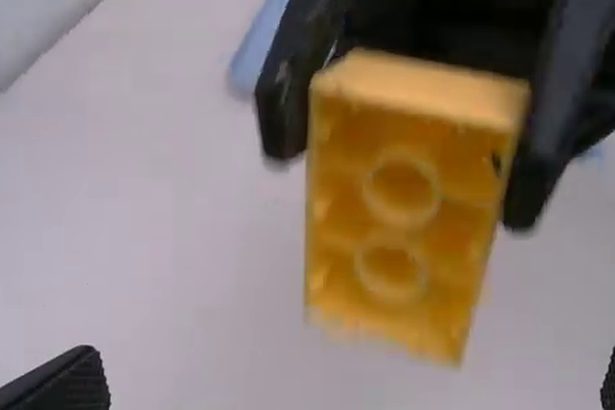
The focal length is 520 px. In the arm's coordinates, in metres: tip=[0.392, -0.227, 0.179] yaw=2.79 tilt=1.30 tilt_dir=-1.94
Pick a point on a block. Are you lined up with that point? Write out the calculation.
Block: pixel (401, 209)
Going straight down, the gripper lands at: (357, 371)
Gap right in the picture ≈ 0.004 m
Gap up in the picture ≈ 0.005 m
Picture right, in the arm's axes = (cos(yaw), sin(yaw)) = (cos(2.79), sin(2.79)) = (-0.939, 0.344)
Picture up, in the arm's axes = (-sin(yaw), cos(yaw)) = (-0.344, -0.939)
Move = gap right × picture right + gap up × picture up = 0.004 × (-0.939, 0.344) + 0.005 × (-0.344, -0.939) = (-0.005, -0.003) m
New position = tip + move = (0.392, -0.227) + (-0.005, -0.003) = (0.387, -0.230) m
Distance to move = √((-0.005)² + (-0.003)²) = 0.006 m
Lined up (within 0.02 m)? 0.006 < 0.02, so yes
